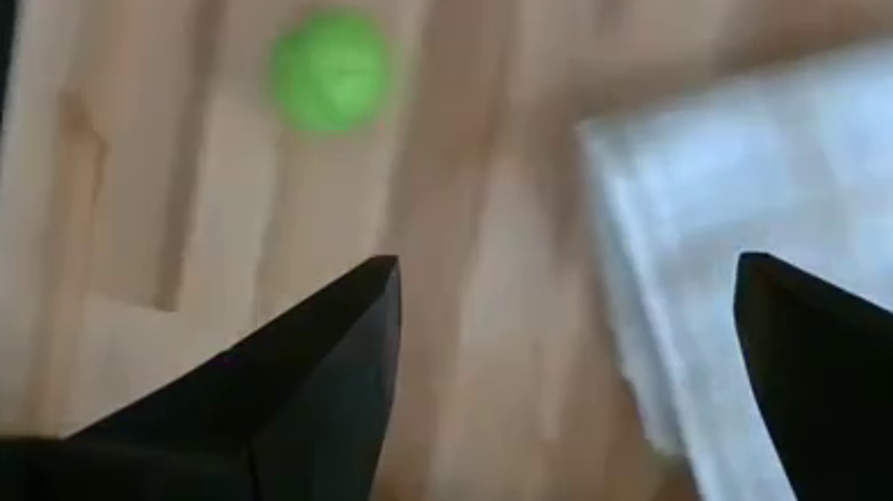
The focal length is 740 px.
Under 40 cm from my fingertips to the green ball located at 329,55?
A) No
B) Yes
B) Yes
